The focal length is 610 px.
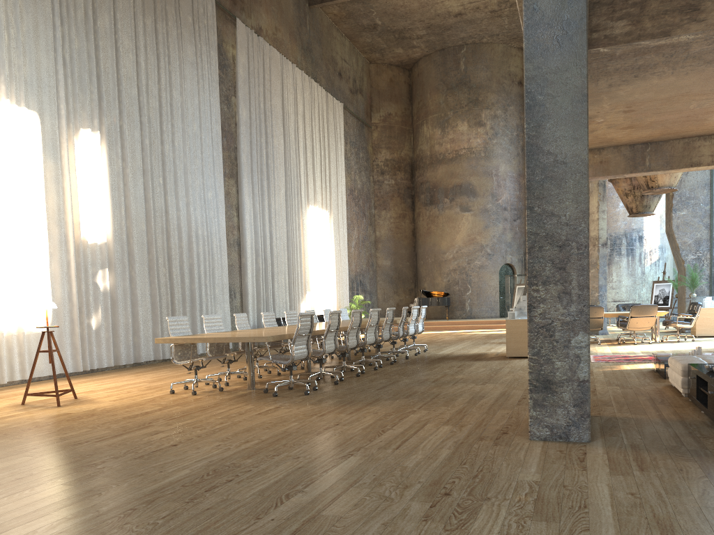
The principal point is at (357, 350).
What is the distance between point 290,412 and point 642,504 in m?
3.88

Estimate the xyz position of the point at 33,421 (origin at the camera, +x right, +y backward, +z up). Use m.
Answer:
(-3.35, -6.35, -0.74)

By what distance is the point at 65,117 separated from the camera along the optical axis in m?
10.6

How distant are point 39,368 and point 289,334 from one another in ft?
16.4

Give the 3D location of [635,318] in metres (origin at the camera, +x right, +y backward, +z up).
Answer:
(6.07, -13.36, 0.69)

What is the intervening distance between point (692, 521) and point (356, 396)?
466 cm

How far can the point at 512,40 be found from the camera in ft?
81.3

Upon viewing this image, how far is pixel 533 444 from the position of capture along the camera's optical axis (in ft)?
15.1

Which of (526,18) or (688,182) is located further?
(688,182)

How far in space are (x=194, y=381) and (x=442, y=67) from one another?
2199 centimetres

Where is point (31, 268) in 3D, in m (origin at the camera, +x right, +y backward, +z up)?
(-5.29, -9.96, 1.33)

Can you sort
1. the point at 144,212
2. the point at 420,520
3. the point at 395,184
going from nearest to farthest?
the point at 420,520 → the point at 144,212 → the point at 395,184

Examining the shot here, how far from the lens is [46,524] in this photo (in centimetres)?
322

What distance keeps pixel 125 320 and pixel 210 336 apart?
5.17 meters

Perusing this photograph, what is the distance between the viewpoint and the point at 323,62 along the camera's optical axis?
21.8m

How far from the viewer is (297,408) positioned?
6603mm

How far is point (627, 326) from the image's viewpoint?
13.5 meters

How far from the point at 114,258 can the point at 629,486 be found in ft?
34.6

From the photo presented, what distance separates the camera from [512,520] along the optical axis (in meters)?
3.03

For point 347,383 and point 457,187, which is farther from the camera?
point 457,187

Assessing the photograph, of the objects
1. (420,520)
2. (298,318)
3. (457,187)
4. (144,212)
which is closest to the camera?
(420,520)

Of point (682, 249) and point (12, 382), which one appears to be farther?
point (682, 249)

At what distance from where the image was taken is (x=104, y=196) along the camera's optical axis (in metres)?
11.6
